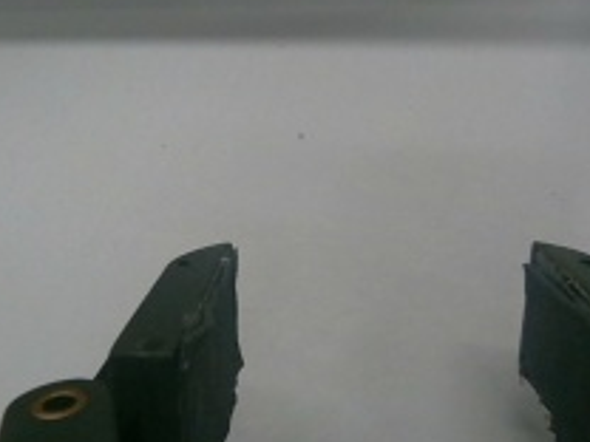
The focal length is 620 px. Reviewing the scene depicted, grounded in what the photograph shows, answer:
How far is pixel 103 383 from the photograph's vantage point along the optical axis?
69mm

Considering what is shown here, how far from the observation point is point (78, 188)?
0.598 feet

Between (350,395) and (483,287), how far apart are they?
3.7 cm

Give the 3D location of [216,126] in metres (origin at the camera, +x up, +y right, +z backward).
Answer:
(0.027, -0.022, -0.183)

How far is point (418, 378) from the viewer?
12.2 centimetres

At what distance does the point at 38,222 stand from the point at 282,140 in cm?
7.3

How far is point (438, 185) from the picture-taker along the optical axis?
0.490ft

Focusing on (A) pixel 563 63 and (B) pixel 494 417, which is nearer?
(B) pixel 494 417

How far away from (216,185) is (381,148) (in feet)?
0.148

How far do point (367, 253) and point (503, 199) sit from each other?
0.034 meters

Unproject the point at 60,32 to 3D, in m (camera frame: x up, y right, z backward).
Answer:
(0.069, -0.086, -0.236)

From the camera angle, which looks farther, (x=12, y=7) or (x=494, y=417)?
(x=12, y=7)

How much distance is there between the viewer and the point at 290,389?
0.128 meters

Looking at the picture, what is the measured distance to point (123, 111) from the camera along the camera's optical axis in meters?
0.198

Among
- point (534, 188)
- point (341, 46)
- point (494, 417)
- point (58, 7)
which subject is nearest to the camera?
point (494, 417)

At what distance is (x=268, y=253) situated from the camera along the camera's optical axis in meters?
0.151

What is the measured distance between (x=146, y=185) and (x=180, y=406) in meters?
0.115

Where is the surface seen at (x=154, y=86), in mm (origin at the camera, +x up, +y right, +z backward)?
(43, -44, -202)

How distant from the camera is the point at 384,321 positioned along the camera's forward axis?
13.2 cm

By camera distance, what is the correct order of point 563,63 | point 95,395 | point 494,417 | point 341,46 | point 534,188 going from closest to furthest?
point 95,395, point 494,417, point 534,188, point 563,63, point 341,46

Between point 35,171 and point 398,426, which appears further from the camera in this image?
point 35,171

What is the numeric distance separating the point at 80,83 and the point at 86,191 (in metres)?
0.051

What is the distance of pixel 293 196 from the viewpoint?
0.159 m
